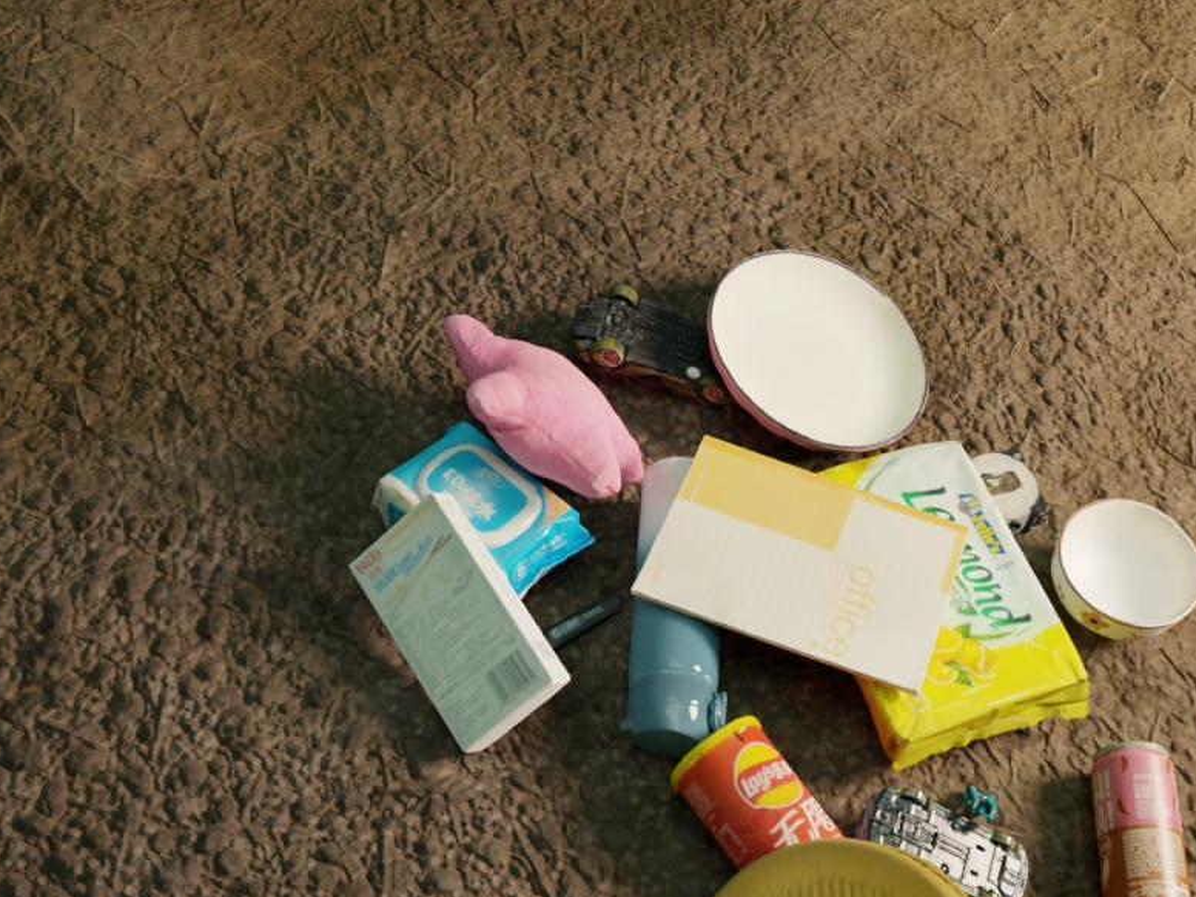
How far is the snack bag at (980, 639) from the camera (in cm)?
103.2
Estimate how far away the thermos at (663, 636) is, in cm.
99.8
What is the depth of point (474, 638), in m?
0.931
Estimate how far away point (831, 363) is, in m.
1.117
